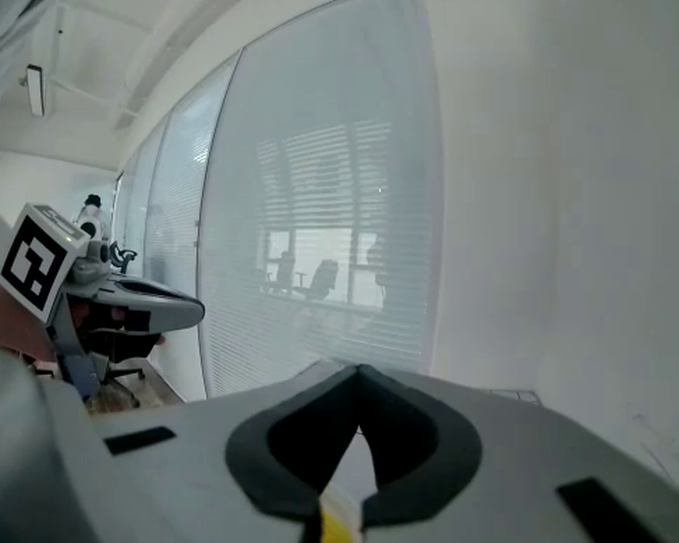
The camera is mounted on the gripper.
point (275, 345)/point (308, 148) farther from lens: Point (275, 345)
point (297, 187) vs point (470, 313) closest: Point (470, 313)
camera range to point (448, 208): 44.4 centimeters
